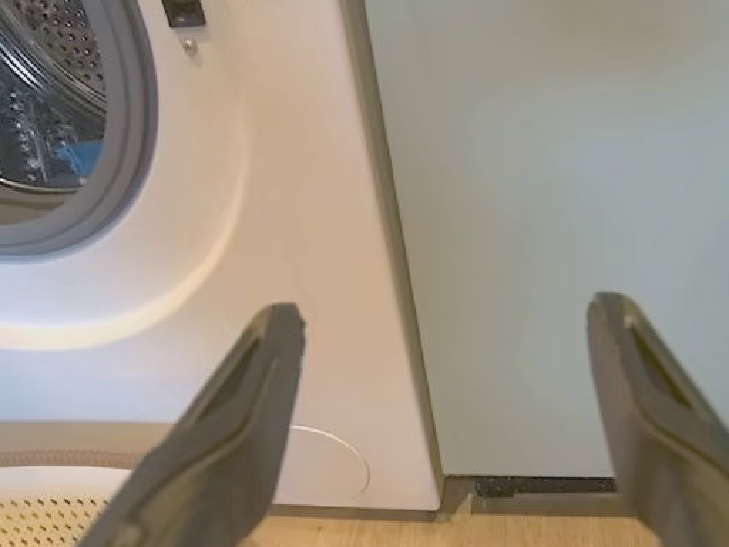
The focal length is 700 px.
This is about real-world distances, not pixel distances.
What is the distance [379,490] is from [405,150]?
342 mm

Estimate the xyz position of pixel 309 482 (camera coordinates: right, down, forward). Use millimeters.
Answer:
(-47, 186, 637)

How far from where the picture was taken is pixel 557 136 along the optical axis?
384 mm

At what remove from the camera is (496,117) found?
15.18 inches

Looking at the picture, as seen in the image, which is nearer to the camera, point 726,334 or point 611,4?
point 611,4

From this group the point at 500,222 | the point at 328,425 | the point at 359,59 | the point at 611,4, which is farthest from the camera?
the point at 328,425

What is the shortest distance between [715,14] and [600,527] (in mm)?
464

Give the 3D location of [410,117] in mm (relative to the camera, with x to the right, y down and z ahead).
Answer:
(27, -90, 397)

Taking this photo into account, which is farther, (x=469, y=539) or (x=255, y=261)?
(x=469, y=539)

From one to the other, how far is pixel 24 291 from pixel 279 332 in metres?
0.550

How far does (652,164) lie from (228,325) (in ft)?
1.055

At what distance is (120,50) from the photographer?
434 mm

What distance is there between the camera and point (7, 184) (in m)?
0.566

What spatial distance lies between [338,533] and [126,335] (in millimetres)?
273

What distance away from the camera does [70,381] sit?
61.2 centimetres

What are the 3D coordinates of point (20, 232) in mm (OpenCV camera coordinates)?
(-257, -31, 549)

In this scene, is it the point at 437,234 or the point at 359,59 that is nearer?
the point at 359,59

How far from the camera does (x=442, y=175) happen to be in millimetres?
416

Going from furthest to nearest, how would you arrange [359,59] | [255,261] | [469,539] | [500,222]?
1. [469,539]
2. [255,261]
3. [500,222]
4. [359,59]

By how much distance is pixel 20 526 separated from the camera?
65.5 cm

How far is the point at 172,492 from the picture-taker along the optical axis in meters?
0.077

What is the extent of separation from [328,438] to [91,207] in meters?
0.258

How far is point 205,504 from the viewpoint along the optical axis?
0.078 m
